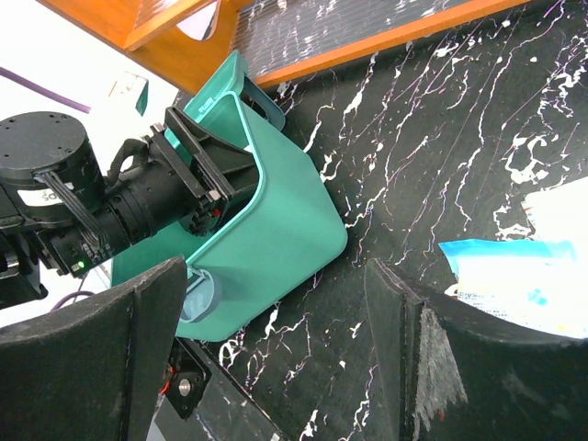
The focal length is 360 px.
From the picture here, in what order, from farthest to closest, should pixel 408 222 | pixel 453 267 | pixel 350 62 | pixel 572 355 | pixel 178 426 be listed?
pixel 178 426, pixel 350 62, pixel 408 222, pixel 453 267, pixel 572 355

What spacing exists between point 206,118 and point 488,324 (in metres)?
0.338

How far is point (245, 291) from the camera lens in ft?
1.069

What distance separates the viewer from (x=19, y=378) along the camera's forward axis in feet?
0.186

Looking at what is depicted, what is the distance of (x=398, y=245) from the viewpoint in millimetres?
334

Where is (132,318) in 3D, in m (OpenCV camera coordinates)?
(-0.044, 0.026, 0.097)

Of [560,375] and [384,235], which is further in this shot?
[384,235]

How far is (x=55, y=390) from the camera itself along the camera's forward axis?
65mm

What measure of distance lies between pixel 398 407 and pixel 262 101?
0.399m

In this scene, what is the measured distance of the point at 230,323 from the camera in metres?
0.362

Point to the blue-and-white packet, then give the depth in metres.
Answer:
(514, 276), 0.248 metres

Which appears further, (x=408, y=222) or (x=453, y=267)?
(x=408, y=222)

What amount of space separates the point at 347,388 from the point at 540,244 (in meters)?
0.202

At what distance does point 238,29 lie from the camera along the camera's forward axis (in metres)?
0.569

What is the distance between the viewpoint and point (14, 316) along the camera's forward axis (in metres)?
0.631

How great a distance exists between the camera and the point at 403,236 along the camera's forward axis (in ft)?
1.094

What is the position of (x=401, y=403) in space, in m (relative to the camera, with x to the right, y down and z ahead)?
(0.031, 0.052, 0.103)

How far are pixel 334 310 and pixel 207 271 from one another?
5.50 inches
